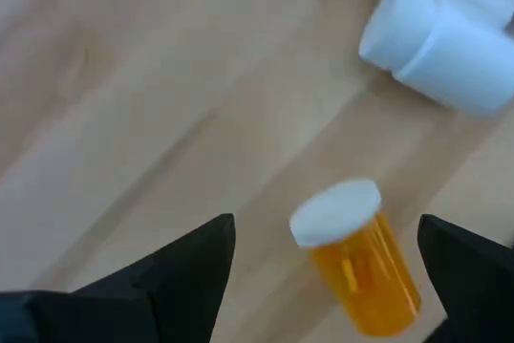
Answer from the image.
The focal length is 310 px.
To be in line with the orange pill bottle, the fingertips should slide 0.4 inches right.
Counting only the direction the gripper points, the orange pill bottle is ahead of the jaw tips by 1.7 inches.
